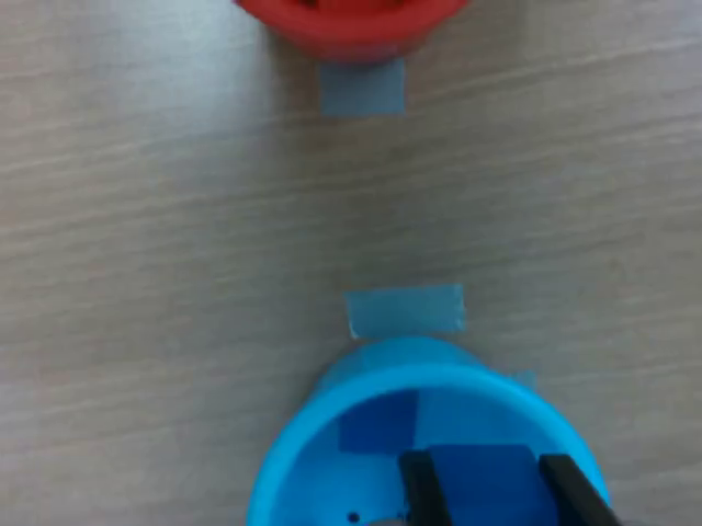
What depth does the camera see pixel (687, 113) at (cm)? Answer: About 24.4 centimeters from the camera.
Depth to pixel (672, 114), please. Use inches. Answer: The camera is 9.6 inches from pixel (672, 114).
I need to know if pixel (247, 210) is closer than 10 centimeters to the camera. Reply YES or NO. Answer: NO
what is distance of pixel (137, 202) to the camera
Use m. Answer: Estimated at 0.250 meters.
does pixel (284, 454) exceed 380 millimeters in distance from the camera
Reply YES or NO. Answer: NO
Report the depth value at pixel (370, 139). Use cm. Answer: Depth: 24.7 centimeters.
